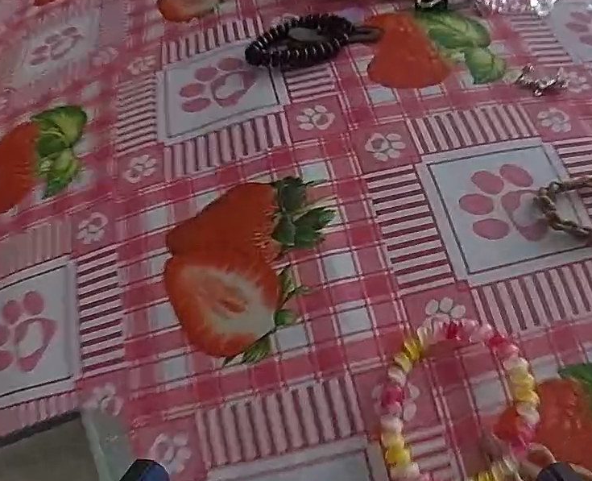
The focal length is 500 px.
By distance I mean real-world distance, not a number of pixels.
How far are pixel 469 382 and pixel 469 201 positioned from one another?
3.41 inches

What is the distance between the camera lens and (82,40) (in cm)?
34.5

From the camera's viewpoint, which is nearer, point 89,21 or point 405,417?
point 405,417

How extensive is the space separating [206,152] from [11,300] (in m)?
0.134

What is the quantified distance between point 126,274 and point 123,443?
8.5cm

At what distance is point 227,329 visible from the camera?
214 millimetres

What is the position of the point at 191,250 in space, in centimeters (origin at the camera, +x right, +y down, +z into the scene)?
(-5.0, 0.4, 23.5)

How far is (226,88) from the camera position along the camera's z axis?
285 millimetres

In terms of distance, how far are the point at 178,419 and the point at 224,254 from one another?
0.078 meters

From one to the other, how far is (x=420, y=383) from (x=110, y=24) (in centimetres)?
34.2

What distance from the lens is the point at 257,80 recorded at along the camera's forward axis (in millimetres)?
283

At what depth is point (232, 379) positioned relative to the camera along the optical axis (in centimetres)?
20.3

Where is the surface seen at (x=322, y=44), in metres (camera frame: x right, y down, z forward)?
(0.013, -0.118, 0.282)

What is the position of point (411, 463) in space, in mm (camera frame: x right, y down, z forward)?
(43, 82, 168)

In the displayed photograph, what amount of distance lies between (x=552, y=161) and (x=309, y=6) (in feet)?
0.619

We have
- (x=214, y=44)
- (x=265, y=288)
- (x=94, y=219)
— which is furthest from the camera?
(x=214, y=44)

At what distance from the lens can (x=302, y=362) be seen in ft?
0.661

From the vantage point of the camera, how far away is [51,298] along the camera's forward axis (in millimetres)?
238

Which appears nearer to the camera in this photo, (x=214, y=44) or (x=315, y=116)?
(x=315, y=116)

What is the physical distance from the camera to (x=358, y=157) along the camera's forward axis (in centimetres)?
24.6

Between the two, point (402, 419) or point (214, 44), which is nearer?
point (402, 419)

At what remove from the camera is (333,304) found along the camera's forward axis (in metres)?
0.211

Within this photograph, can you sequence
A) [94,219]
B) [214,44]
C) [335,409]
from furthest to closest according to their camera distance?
1. [214,44]
2. [94,219]
3. [335,409]
